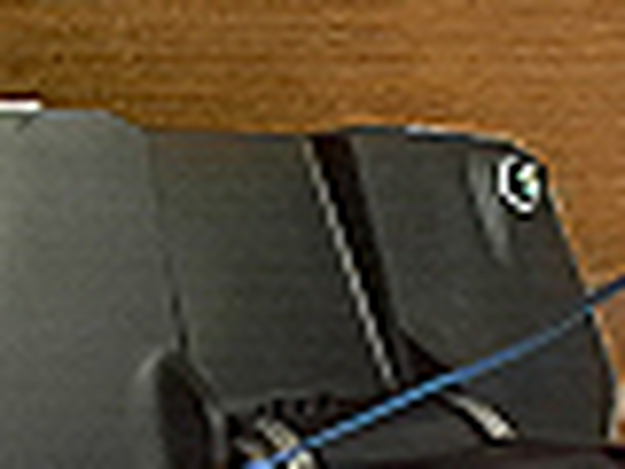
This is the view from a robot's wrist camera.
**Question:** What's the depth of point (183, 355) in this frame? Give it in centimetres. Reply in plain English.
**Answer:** Approximately 47.7 cm.

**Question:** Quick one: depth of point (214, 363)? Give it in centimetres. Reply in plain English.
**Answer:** Looks like 51.8 cm.

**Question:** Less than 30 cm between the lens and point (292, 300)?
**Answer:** No

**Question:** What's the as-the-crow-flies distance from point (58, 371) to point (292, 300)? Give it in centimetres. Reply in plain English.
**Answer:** Estimated: 21.1 cm.

